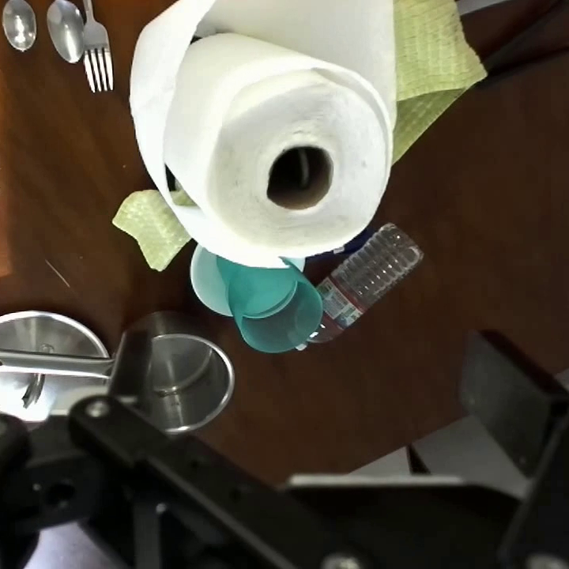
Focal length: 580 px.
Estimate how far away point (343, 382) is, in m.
0.855
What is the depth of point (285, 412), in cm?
86.5
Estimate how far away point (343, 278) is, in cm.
71.7
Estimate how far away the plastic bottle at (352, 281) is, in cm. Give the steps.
Real size ≈ 6.2 cm
Edges: (338, 266), (372, 304)
Apparent size = √((372 − 338)² + (304 − 266)²) = 51 px
Distance from the camera = focal length × real size / apparent size = 580 × 6.2 / 51 = 70.5 cm
